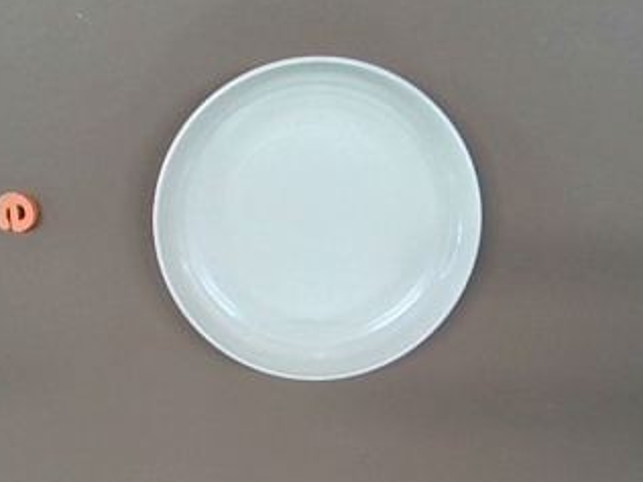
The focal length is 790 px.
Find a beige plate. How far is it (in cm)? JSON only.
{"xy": [316, 216], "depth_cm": 49.6}
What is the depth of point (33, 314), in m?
0.532
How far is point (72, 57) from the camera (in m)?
0.472
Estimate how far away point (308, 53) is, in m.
0.466
